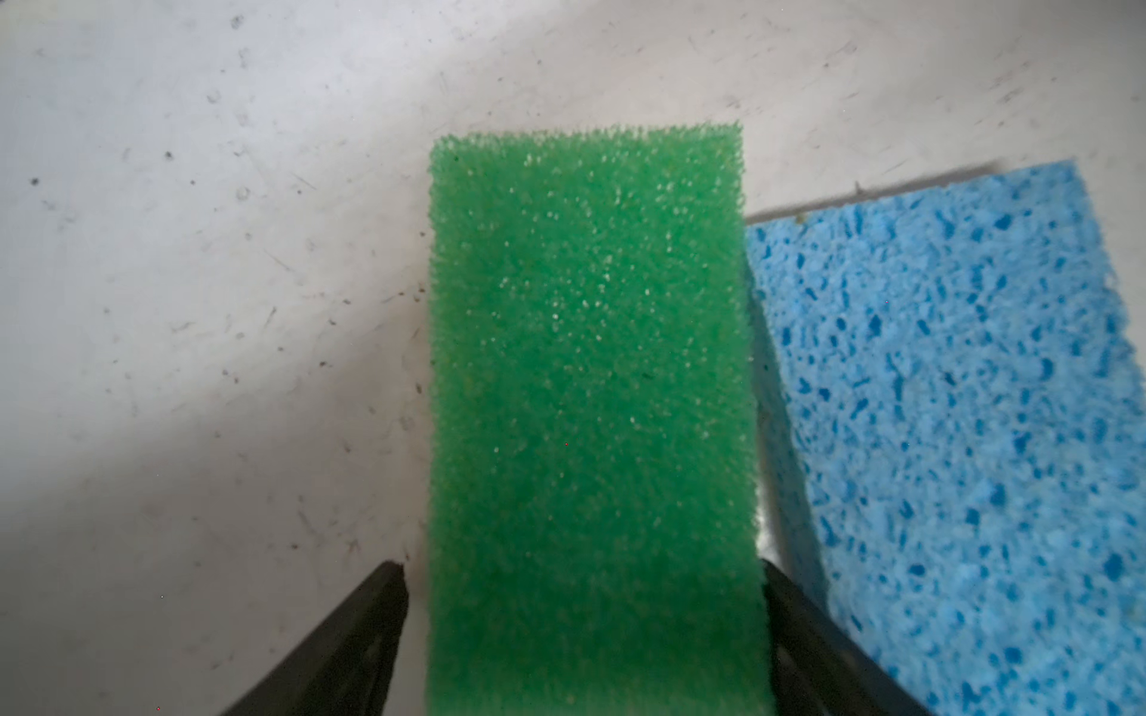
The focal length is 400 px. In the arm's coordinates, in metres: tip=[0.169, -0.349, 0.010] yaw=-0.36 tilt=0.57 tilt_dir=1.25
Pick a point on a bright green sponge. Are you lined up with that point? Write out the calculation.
Bright green sponge: at (590, 403)
Where the gripper would land: (567, 581)
Gap right in the image ≈ 0.005 m
Gap up in the image ≈ 0.038 m
Image right, in the arm's axes = (cos(yaw), sin(yaw)) = (cos(-0.36), sin(-0.36)) = (0.936, -0.352)
Image up, in the arm's axes = (-sin(yaw), cos(yaw)) = (0.352, 0.936)
Move = gap right · image right + gap up · image up = 0.005 · (0.936, -0.352) + 0.038 · (0.352, 0.936) = (0.018, 0.034) m
New position = tip + move = (0.169, -0.349) + (0.018, 0.034) = (0.187, -0.315) m
Distance to move = √(0.018² + 0.034²) = 0.038 m
Lined up (within 0.02 m)? 0.038 ≥ 0.02, so no
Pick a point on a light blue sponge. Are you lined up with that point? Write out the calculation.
Light blue sponge: at (955, 434)
Where the gripper would land: (567, 581)
Gap right in the image ≈ 0.083 m
Gap up in the image ≈ 0.031 m
Image right, in the arm's axes = (cos(yaw), sin(yaw)) = (cos(-0.36), sin(-0.36)) = (0.936, -0.352)
Image up, in the arm's axes = (-sin(yaw), cos(yaw)) = (0.352, 0.936)
Move = gap right · image right + gap up · image up = 0.083 · (0.936, -0.352) + 0.031 · (0.352, 0.936) = (0.089, 0.000) m
New position = tip + move = (0.169, -0.349) + (0.089, 0.000) = (0.258, -0.349) m
Distance to move = √(0.089² + 0.000²) = 0.089 m
Lined up (within 0.02 m)? 0.089 ≥ 0.02, so no
